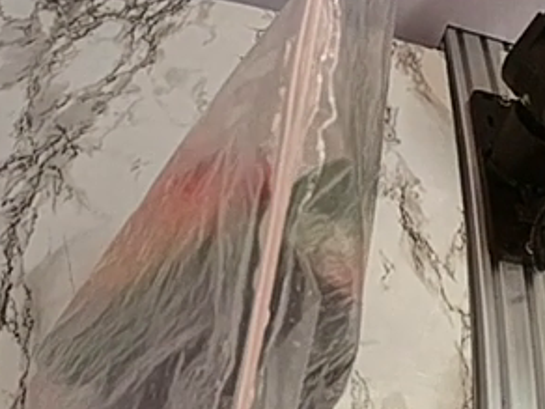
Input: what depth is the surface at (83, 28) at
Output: 56.4cm.
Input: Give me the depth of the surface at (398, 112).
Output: 56.5cm.
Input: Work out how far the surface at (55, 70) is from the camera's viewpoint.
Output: 52.3cm.
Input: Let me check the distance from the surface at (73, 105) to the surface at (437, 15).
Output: 41.4cm.
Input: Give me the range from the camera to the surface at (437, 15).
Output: 67.3cm.
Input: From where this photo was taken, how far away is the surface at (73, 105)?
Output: 49.8cm.
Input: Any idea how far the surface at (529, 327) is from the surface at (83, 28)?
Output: 46.9cm.
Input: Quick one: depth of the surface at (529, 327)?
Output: 43.8cm.
